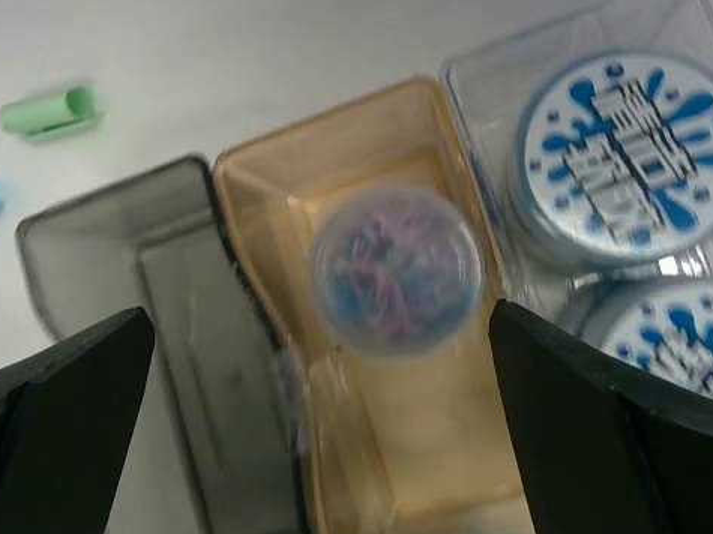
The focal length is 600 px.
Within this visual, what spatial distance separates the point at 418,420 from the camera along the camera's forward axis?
0.246m

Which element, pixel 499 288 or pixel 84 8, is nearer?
pixel 499 288

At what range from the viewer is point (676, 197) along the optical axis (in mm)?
163

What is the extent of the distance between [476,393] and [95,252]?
0.560ft

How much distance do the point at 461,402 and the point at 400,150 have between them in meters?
0.104

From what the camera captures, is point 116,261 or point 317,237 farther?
point 116,261

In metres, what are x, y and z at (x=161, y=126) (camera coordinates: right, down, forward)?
(-0.092, -0.066, 0.274)

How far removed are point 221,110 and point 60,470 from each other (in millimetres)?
199

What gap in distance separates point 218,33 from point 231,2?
0.016 meters

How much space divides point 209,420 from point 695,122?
217mm

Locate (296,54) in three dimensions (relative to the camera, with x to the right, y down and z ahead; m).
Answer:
(-0.027, -0.096, 0.262)

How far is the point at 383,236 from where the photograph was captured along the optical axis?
200mm

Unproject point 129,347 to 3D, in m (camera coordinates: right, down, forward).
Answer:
(-0.051, 0.018, 0.133)

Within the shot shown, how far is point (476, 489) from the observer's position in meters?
0.241

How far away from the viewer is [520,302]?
202 millimetres

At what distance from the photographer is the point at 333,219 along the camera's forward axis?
203mm

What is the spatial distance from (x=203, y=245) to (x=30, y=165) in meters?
0.103

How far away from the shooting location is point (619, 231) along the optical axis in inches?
6.51

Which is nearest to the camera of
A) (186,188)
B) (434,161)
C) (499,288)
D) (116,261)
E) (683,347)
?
(683,347)

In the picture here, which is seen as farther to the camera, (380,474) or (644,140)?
(380,474)

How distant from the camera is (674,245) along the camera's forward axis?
0.532 ft

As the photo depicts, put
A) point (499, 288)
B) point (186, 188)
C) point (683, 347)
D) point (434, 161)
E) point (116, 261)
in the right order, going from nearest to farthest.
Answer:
point (683, 347), point (499, 288), point (186, 188), point (434, 161), point (116, 261)

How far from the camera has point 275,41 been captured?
0.866ft
